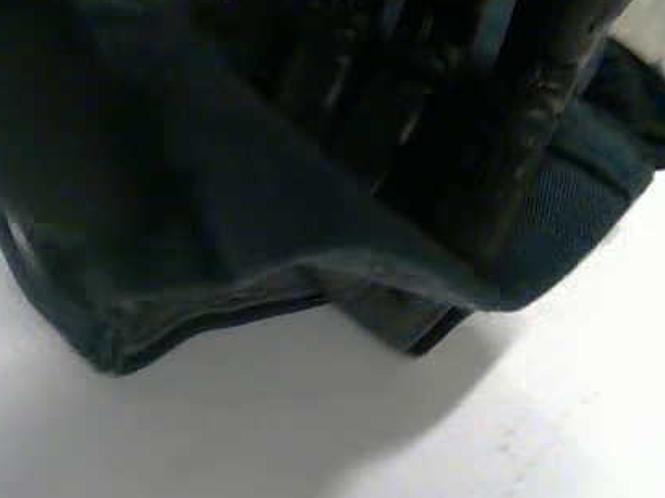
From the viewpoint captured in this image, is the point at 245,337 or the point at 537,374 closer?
the point at 245,337

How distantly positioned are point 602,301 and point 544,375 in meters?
0.057

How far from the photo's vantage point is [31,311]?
12.4cm

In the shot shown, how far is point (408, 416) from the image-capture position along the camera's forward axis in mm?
149

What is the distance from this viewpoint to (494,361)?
17.7 centimetres

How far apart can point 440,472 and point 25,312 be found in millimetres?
95

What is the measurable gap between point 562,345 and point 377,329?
0.222ft

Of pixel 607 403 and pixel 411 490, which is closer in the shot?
pixel 411 490

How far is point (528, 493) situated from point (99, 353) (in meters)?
0.101

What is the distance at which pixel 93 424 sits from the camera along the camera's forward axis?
0.114 m

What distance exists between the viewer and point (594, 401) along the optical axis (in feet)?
0.605

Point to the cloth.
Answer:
(186,196)

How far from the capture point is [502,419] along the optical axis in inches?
6.41

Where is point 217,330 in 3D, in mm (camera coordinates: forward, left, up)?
(139, 26, -18)

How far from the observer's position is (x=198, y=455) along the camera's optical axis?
118 millimetres

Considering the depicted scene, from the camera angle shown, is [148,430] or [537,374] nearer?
[148,430]

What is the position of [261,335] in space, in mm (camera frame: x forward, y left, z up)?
(145, 16, -20)

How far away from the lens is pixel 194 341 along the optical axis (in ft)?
0.444
